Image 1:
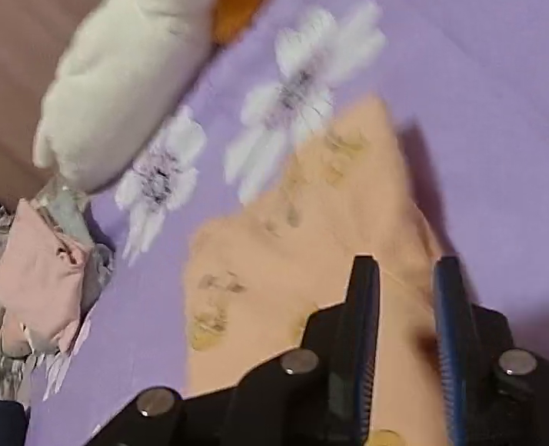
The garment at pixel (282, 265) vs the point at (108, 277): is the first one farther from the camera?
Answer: No.
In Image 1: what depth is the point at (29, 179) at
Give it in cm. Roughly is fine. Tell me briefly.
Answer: Depth: 171 centimeters.
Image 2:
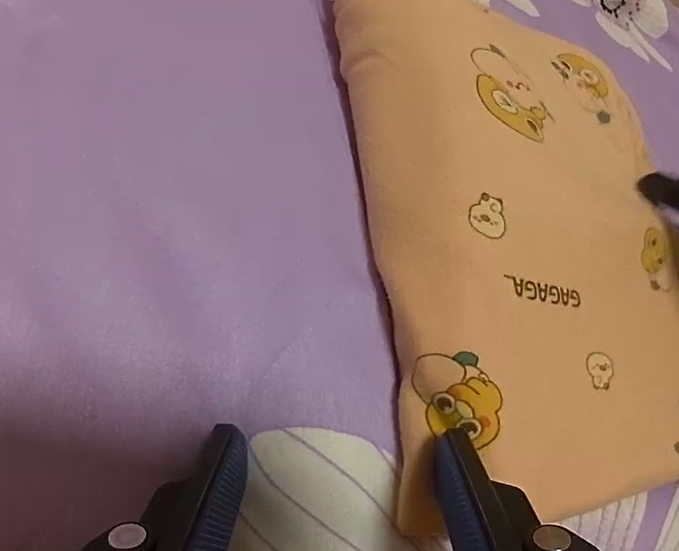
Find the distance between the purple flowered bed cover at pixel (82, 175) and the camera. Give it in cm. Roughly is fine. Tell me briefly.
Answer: The camera is 13 centimeters from the purple flowered bed cover at pixel (82, 175).
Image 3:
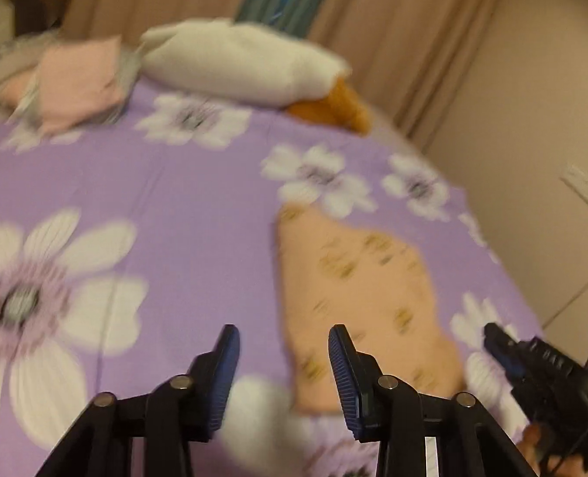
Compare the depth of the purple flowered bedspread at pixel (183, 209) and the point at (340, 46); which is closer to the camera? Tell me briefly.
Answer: The purple flowered bedspread at pixel (183, 209) is closer to the camera.
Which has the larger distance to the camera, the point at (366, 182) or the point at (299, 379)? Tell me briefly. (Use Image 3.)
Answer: The point at (366, 182), I'd say.
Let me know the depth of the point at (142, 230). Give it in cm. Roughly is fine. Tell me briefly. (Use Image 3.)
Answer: I'd say 25 centimeters.
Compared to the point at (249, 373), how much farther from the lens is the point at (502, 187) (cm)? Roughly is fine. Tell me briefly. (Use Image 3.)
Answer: by 79 centimeters
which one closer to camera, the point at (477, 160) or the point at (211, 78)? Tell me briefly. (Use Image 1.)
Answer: The point at (477, 160), it seems.
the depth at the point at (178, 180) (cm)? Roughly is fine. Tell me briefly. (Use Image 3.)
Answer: I'd estimate 34 centimeters.
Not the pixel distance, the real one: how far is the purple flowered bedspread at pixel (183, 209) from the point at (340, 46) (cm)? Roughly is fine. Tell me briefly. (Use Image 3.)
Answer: About 131 centimeters, straight-line.
